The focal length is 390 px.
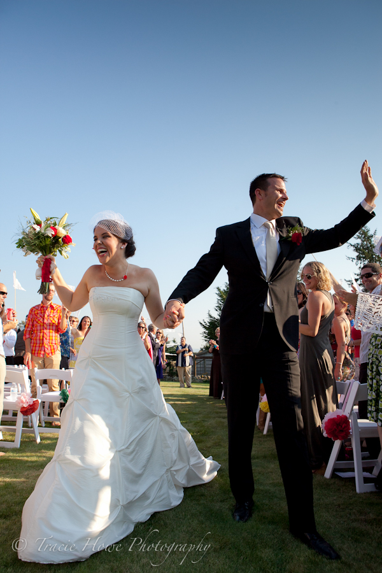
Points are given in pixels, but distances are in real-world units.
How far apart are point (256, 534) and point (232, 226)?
2.42 m

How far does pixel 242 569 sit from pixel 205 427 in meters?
4.95

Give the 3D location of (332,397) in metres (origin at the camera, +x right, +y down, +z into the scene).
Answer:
(1.71, 1.35, 4.69)

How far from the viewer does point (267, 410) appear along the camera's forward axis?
6.02 metres

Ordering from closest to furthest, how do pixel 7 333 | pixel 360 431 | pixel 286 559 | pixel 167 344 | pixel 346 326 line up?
pixel 286 559 → pixel 360 431 → pixel 346 326 → pixel 7 333 → pixel 167 344

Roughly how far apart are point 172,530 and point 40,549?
0.98 m

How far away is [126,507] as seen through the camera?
2.99 metres

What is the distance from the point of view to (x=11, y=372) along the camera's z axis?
594 centimetres

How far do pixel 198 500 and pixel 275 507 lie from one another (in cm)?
70

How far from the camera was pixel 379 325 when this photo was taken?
2889 mm

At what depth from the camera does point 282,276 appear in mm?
3125

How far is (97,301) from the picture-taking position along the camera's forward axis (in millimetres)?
3611

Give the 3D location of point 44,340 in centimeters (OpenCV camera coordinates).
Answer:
(-304, 113, 799)

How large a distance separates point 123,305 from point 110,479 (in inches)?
57.3

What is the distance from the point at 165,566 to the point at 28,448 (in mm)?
3946

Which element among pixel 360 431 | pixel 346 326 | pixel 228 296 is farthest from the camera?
pixel 346 326

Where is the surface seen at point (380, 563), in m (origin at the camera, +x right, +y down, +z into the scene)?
(1.23, 1.80, 2.50)

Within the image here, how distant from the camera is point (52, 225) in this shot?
4527mm

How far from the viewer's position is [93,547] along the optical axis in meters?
2.56

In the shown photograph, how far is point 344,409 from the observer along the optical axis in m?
4.36

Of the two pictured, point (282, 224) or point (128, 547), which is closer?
point (128, 547)

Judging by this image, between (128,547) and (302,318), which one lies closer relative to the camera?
(128,547)

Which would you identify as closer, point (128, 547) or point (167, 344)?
point (128, 547)
